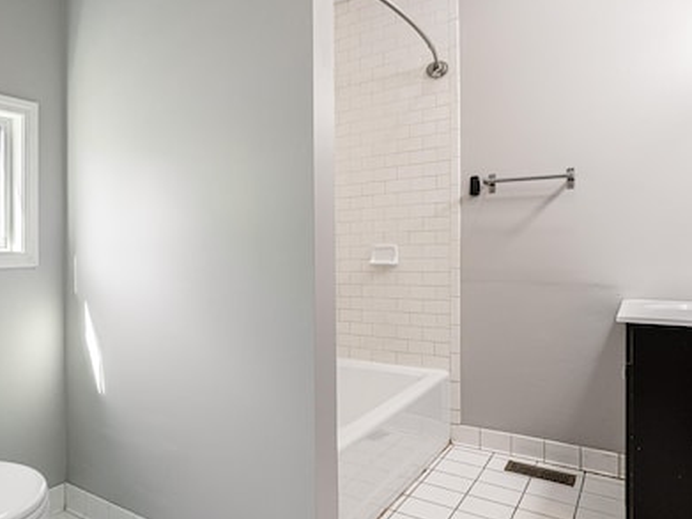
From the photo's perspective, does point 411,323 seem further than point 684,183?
Yes

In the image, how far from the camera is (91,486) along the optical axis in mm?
2184

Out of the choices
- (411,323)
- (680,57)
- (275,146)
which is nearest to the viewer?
(275,146)

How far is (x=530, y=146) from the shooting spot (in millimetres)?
2923

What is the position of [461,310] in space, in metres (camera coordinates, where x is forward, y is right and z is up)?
(3.12, 0.62, -0.28)

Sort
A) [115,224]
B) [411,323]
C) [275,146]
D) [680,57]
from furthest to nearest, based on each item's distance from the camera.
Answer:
1. [411,323]
2. [680,57]
3. [115,224]
4. [275,146]

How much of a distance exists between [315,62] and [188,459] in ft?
4.64

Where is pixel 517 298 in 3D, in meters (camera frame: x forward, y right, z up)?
(2.97, 0.88, -0.20)

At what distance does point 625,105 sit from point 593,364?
1.26 m

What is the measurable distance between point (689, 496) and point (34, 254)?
264 centimetres

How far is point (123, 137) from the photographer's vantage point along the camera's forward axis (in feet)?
6.59

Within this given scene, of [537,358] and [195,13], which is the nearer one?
[195,13]

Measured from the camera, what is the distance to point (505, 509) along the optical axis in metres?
2.42

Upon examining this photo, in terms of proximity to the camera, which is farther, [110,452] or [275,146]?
[110,452]

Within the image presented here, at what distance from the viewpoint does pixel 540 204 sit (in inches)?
115

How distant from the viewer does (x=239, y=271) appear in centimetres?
173

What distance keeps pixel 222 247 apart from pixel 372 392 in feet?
5.62

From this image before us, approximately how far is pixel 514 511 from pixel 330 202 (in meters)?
1.63

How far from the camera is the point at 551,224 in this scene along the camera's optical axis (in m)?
2.89

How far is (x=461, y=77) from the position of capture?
10.1 feet

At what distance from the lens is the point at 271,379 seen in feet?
5.53

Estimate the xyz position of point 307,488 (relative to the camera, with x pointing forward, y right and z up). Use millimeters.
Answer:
(1623, -125, -686)

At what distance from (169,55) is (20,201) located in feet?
2.93
